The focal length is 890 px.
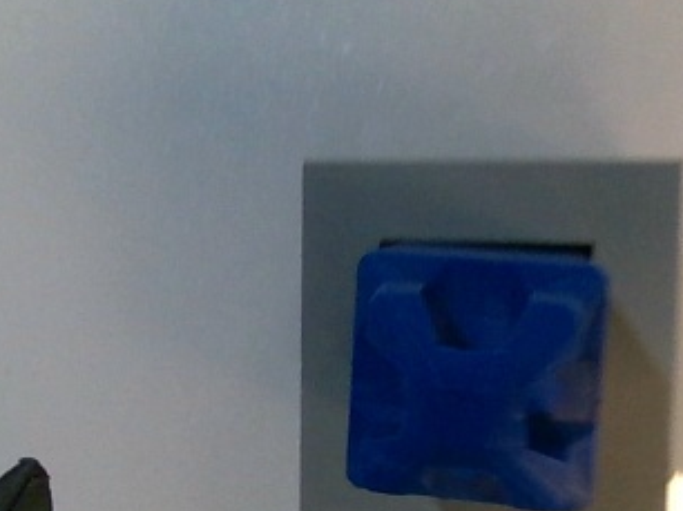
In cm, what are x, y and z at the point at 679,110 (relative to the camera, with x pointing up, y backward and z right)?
(4.6, -28.7, 10.9)

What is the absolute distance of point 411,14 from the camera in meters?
0.304

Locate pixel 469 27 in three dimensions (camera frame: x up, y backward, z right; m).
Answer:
(0.076, -0.300, 0.043)

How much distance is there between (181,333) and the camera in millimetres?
318

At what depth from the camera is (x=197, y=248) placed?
317 mm

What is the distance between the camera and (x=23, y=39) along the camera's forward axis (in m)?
0.330

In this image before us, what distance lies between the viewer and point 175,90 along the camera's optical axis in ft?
1.047

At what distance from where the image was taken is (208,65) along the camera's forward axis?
1.039 feet

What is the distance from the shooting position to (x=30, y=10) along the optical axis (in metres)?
0.330

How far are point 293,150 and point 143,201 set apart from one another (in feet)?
0.189

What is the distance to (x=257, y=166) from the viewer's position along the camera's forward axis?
0.313 m

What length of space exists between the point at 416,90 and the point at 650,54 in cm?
7.6

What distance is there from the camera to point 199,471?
0.315m

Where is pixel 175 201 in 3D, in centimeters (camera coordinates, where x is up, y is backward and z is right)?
(1.9, -31.9, -5.9)

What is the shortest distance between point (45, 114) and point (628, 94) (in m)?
0.205
